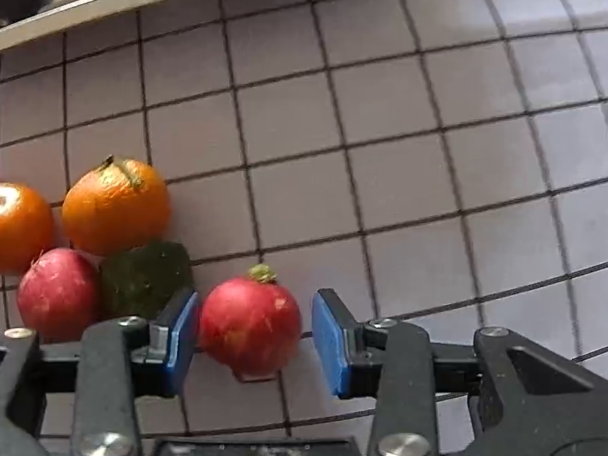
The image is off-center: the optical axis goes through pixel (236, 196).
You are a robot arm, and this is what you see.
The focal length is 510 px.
> Measured from the camera, what are the coordinates of the red radish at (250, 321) along x right, y forward, z up? Please use mm.
(-3, 162, -47)
